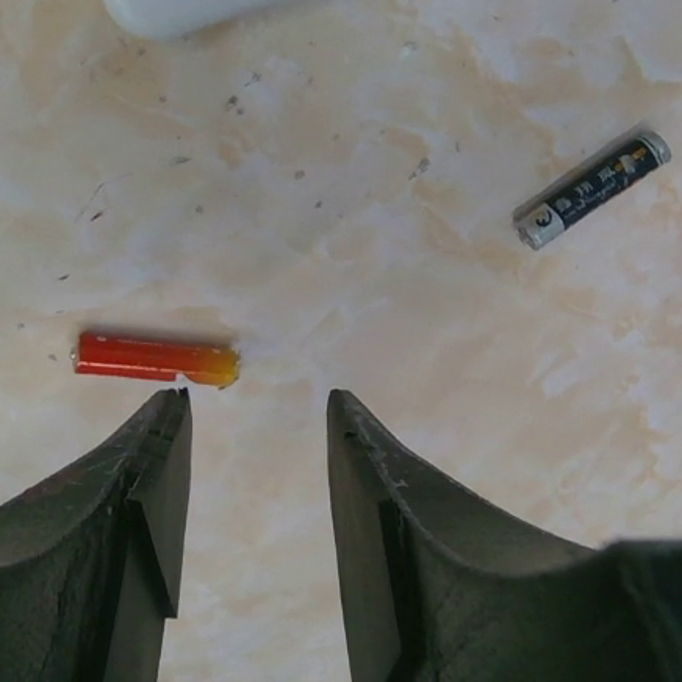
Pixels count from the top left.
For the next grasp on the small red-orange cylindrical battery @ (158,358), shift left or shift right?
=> Left.
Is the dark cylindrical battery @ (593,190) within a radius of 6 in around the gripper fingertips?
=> Yes.
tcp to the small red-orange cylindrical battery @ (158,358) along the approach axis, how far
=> 2.7 cm.
